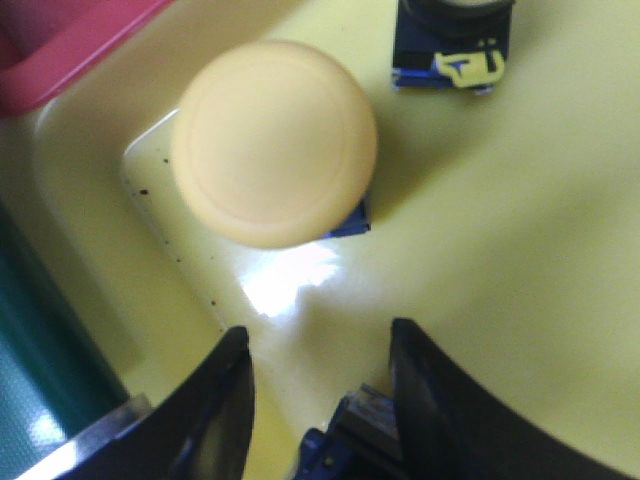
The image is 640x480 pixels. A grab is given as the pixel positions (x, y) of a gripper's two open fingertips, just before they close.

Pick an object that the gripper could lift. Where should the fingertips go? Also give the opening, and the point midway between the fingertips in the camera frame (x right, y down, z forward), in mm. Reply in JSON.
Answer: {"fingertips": [[216, 267], [381, 64]], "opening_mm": 62, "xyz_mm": [-5, -14, 117]}

